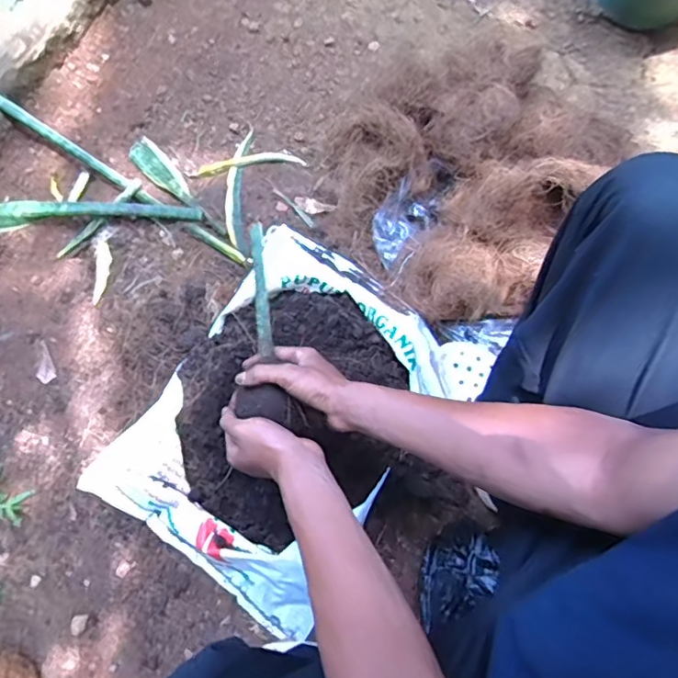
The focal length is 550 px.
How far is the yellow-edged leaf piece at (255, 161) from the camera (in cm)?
86.2
